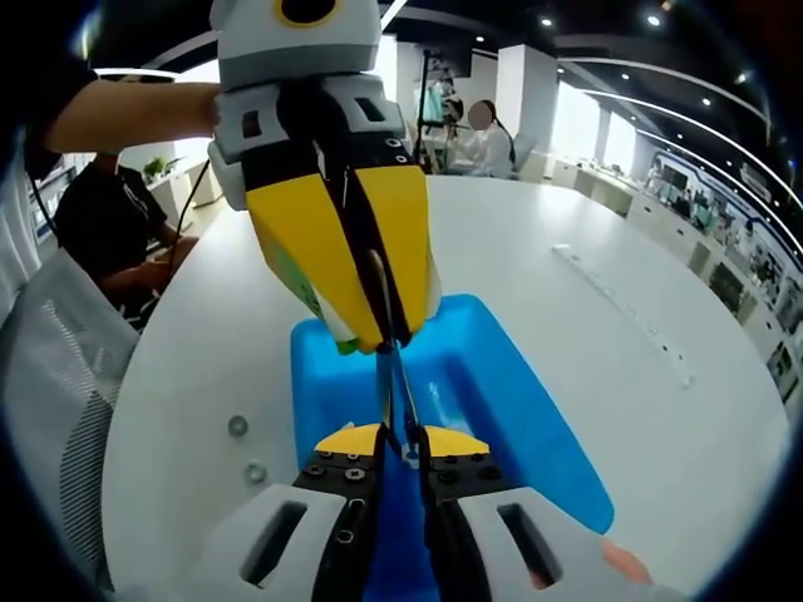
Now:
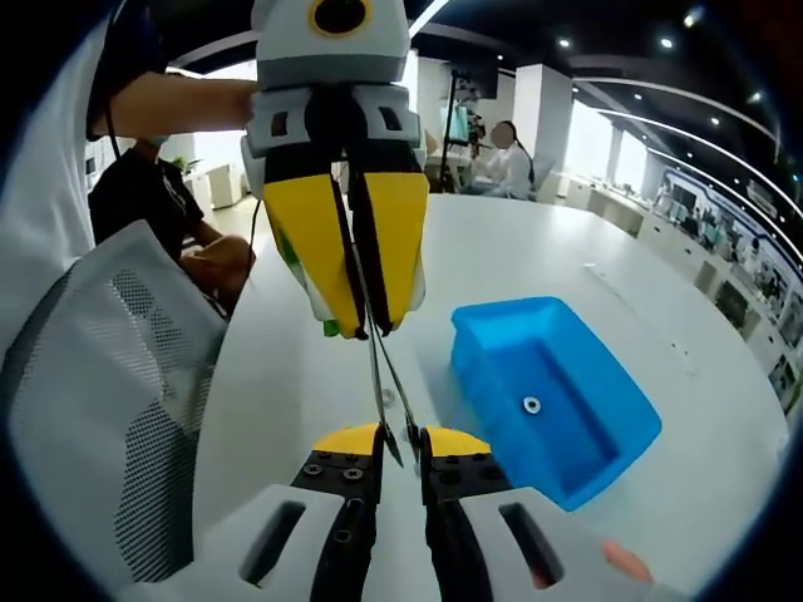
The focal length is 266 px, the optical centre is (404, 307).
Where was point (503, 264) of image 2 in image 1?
[440, 249]
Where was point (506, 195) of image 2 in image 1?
[487, 175]
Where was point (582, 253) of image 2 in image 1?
[552, 233]
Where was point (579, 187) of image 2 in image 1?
[564, 167]
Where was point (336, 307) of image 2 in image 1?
moved
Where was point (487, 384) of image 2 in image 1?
[314, 432]
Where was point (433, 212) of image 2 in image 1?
hidden
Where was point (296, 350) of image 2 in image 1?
[180, 365]
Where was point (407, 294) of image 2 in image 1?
moved
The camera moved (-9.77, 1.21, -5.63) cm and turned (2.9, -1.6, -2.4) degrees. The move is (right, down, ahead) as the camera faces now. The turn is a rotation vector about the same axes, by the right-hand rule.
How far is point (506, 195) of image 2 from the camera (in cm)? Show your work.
Same point in image 1: (487, 175)
Lens distortion: too large to triangulate
Depth ≈ 183.8 cm
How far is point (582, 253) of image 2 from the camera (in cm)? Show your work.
Same point in image 1: (552, 233)
Lens distortion: too large to triangulate
Depth ≈ 47.6 cm
